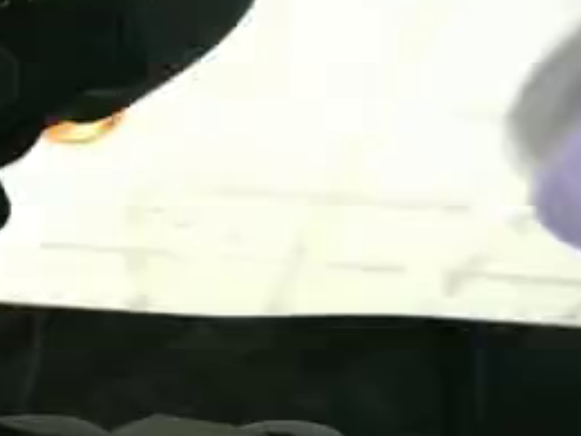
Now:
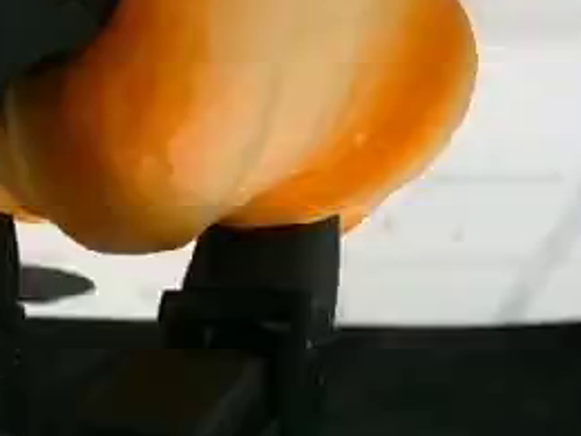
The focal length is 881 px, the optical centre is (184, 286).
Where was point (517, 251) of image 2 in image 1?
[277, 253]
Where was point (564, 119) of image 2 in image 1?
[301, 155]
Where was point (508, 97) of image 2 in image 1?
[265, 137]
